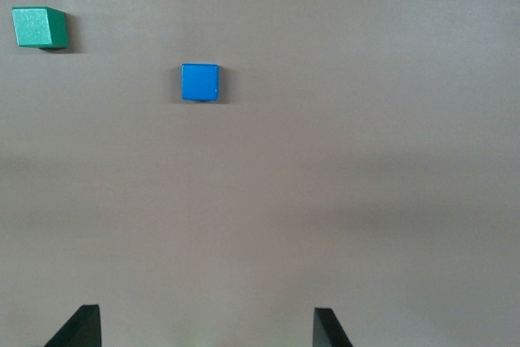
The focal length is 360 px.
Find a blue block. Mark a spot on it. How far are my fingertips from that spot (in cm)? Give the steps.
Where the fingertips would meet: at (211, 315), depth ≈ 16.4 cm
Blue block: at (198, 76), depth ≈ 51.0 cm
Ahead = object depth − fingertip depth = 51.0 − 16.4 = 34.6 cm
Right of the fingertips ≈ -4.1 cm
Down from the fingertips ≈ -21.1 cm
Total distance = √(ahead² + right² + down²) = √(34.6² + (-4.1)² + (-21.1)²) = 40.7 cm
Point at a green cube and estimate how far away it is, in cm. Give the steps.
Location: (39, 26)
Edge pixels: (40, 7), (40, 47)
Apparent span = 47 − 7 = 40 px
Physical span ≈ 5.1 cm
Depth = focal length × physical span / apparent span = 360 × 5.1 / 40 = 45.9 cm
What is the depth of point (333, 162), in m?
0.591
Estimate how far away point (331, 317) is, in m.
0.135
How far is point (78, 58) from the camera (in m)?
0.548
